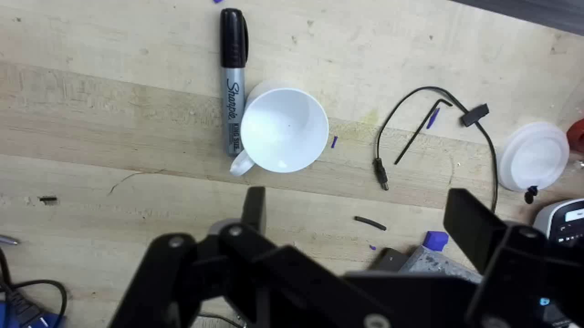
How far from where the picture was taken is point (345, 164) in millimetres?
384

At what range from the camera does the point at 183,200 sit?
0.375m

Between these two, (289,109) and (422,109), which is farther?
(422,109)

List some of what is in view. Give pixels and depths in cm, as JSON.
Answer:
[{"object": "counter", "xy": [91, 41], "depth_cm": 30.2}, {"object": "cup", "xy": [285, 131], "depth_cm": 34.5}]

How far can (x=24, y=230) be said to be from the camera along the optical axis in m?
0.363

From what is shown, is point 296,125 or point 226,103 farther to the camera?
point 296,125

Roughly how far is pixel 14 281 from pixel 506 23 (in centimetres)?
60.9

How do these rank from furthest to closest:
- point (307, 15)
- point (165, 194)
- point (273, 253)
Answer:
point (165, 194)
point (307, 15)
point (273, 253)

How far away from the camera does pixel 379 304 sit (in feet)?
0.250

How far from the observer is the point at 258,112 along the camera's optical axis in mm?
278

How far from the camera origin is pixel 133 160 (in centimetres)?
34.9

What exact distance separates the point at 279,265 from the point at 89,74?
12.23 inches

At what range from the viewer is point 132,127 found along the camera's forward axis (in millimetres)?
336

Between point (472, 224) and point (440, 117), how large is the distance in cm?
26.9

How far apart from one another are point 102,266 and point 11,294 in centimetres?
9.9

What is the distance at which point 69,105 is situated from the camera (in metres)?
0.320

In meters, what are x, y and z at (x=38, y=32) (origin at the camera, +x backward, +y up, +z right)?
(-0.293, 0.117, -0.224)

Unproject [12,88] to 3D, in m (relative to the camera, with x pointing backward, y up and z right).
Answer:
(-0.308, 0.070, -0.259)
